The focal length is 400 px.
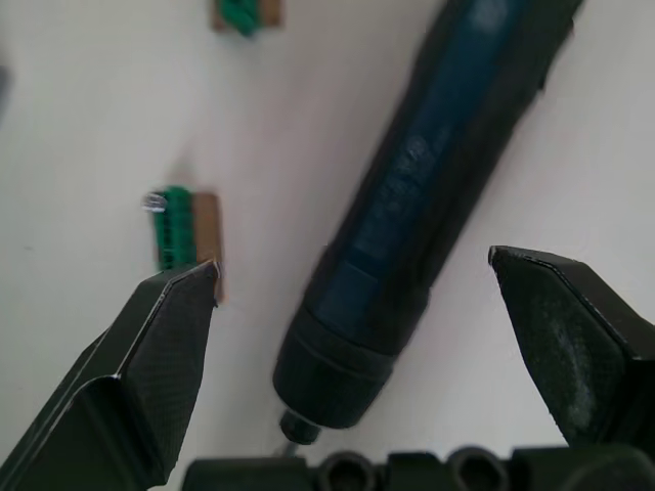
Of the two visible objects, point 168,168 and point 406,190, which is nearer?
point 406,190

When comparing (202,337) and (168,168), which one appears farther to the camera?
(168,168)

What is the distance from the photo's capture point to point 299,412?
0.127 metres

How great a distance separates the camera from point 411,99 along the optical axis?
4.51 inches

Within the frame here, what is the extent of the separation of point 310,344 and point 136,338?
62 millimetres

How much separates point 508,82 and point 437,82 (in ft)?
0.061

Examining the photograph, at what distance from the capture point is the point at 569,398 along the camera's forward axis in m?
0.072

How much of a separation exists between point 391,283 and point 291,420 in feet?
0.206

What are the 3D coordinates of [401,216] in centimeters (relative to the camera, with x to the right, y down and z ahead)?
(2.0, -0.8, 11.2)

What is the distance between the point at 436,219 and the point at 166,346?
0.076m

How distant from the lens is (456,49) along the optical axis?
0.352 ft

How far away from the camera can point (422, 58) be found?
0.383 ft

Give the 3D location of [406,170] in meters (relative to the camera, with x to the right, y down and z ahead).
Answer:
(0.022, -0.020, 0.111)

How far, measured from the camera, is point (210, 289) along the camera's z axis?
10.9cm

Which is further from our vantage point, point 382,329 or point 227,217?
point 227,217

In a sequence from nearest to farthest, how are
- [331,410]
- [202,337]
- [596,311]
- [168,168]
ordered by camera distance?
[596,311], [202,337], [331,410], [168,168]

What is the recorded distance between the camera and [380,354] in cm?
12.0

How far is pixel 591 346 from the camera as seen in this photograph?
0.067 metres

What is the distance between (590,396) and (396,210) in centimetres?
6.3

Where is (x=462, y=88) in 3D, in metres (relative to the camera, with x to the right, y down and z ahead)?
(0.036, -0.042, 0.106)

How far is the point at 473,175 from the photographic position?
11.2 centimetres

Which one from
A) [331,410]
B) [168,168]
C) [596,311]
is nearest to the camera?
[596,311]
